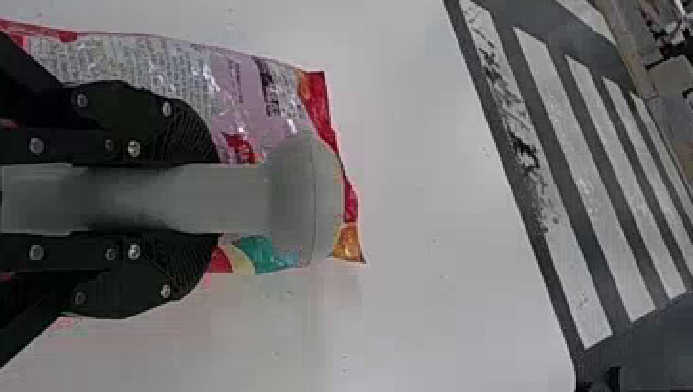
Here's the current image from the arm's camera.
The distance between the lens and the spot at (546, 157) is 2.661 m.
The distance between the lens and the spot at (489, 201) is 0.524 m.
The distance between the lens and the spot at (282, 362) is 0.282 m.
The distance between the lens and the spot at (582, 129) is 3.346 m.
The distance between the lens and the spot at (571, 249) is 2.407 m.
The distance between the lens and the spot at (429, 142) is 0.492 m.
